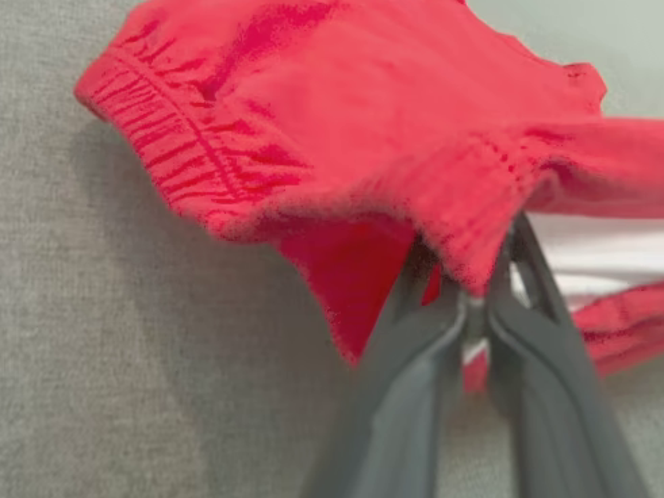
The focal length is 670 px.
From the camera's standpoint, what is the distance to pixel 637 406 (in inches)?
9.87

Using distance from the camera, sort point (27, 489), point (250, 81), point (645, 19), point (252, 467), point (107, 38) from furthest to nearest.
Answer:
point (645, 19) > point (107, 38) > point (250, 81) > point (252, 467) > point (27, 489)

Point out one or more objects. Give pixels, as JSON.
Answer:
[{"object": "elastic waistband", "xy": [467, 187]}]

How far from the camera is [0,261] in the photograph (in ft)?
0.612

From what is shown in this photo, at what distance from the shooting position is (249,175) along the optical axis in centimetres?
17.7

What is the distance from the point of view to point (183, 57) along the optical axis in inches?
7.94

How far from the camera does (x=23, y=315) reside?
18.1 centimetres

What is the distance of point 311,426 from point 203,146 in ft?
0.272

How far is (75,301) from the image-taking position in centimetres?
18.8

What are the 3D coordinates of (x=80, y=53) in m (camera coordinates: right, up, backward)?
(-0.086, 0.069, -0.243)

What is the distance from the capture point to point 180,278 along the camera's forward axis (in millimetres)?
205

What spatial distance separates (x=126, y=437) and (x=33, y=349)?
31mm

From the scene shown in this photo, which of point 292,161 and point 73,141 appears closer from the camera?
point 292,161

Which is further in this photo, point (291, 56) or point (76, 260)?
point (291, 56)

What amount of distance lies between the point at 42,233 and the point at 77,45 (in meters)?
0.083

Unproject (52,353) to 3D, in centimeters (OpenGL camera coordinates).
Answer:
(-6.7, -2.5, -17.8)

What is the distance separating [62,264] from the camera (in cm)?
19.3

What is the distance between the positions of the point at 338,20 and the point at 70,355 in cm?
15.4
